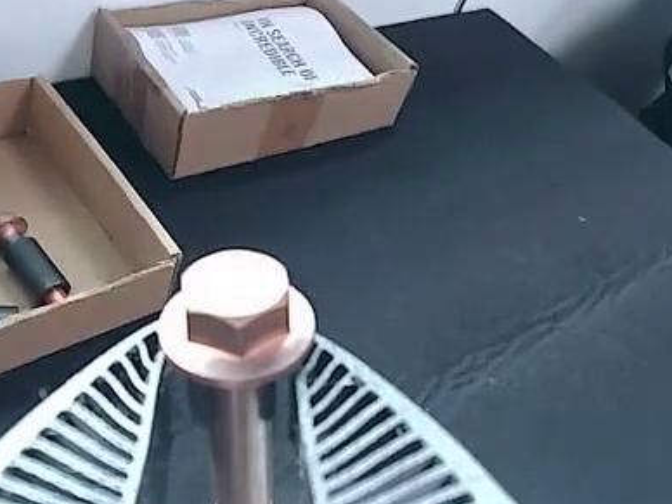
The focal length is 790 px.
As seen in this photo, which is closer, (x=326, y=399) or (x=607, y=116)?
(x=326, y=399)

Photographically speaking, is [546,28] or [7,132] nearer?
[7,132]

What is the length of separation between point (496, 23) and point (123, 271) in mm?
480

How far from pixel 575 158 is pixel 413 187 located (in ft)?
0.524

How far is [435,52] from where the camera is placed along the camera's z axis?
64.8 centimetres

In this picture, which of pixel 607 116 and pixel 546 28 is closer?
pixel 607 116

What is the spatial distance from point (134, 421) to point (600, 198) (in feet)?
1.719

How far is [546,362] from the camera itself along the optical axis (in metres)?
0.442

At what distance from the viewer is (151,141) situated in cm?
43.9

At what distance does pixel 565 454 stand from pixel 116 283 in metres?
0.234

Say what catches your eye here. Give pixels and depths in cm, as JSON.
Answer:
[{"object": "copper bolt", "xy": [234, 321], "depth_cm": 10.9}]

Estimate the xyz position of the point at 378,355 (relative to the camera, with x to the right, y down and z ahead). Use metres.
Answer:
(0.022, 0.053, 0.407)

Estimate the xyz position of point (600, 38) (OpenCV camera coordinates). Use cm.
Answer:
(30.3, -24.5, 90.9)

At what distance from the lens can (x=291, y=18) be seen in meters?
0.526

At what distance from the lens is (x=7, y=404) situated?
32.7cm

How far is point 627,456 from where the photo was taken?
16.22 inches

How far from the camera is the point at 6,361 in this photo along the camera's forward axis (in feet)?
1.072

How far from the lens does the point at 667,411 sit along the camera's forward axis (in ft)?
1.455
